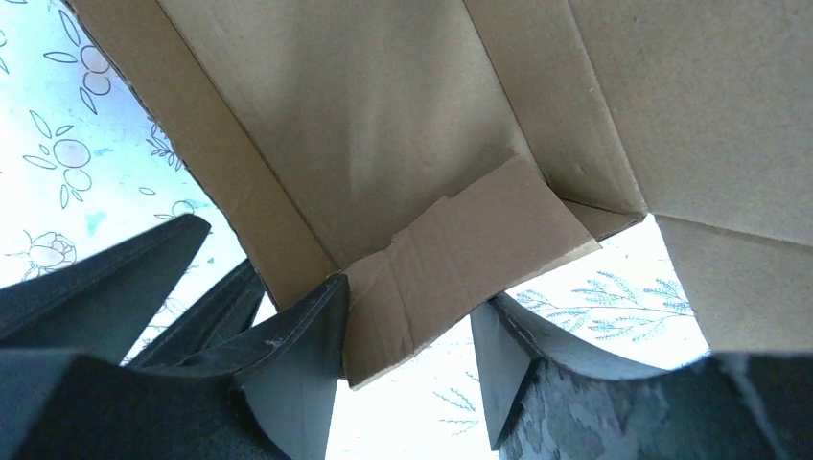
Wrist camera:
Query: Does the box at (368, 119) lie left or right of the jaws?
(a) left
(b) right
Result: a
